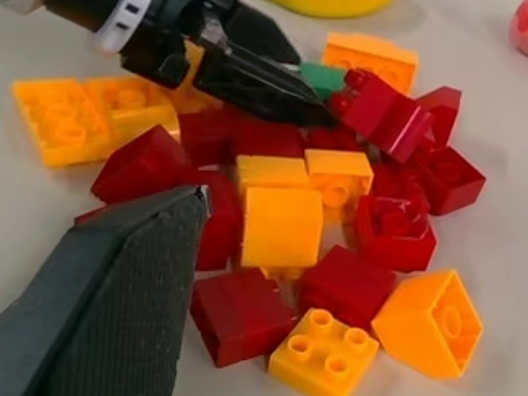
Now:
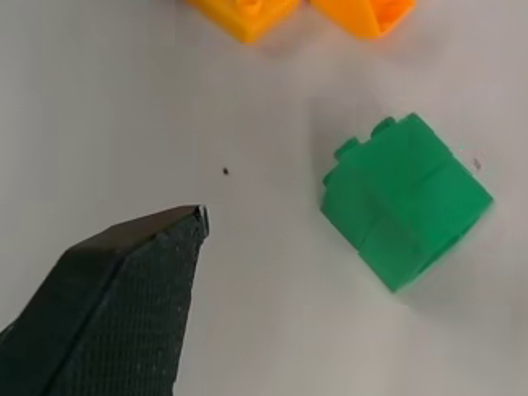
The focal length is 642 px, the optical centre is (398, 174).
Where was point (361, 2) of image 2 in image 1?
[440, 345]
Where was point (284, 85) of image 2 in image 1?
out of view
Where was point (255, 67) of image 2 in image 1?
out of view
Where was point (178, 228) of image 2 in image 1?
on the gripper
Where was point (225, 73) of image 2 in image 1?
out of view
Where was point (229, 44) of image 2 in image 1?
out of view
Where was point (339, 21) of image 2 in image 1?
[416, 365]
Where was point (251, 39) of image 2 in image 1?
out of view
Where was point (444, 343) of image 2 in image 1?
out of view
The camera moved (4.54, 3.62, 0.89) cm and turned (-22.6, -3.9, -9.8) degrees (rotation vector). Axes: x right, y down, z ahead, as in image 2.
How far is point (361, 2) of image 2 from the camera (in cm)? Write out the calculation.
In image 1: (440, 345)
Lens distortion: small
Corrected for the turn = (440, 345) rotated by (22.6, 3.9, 9.8) degrees = (475, 97)
Shift in x = 475 - 361 = 114 px
Pixels from centre = 475 - 398 = 77 px
Depth = (focal length * move right - pixels from centre * move ahead) / shift = (642 * 4.54 - 77 * 0.89) / 114 = (2914.68 - 68.53) / 114 = 2846.15 / 114 = 25.0 cm
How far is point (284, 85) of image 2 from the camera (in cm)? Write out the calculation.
In image 1: out of view, so can't triangulate
Depth: about 24.4 cm
